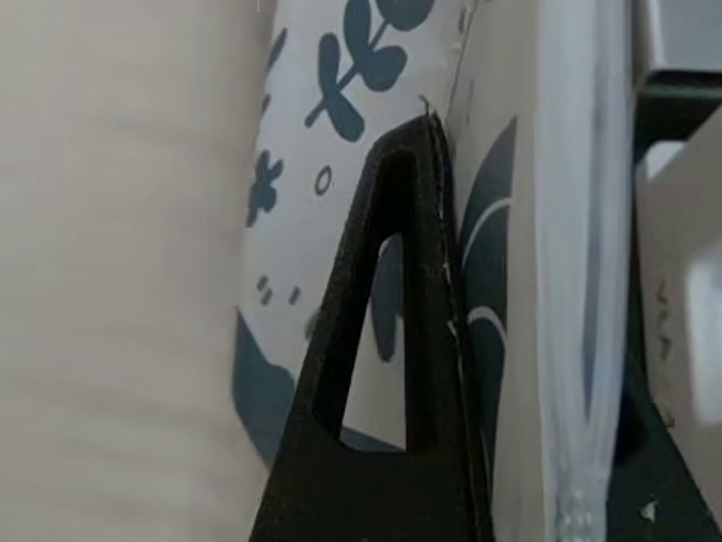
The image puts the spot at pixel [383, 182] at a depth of 11.2 centimetres.
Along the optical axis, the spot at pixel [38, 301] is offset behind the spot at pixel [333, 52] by 9.0 centimetres.
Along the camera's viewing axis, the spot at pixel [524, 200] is 7.9 centimetres out.
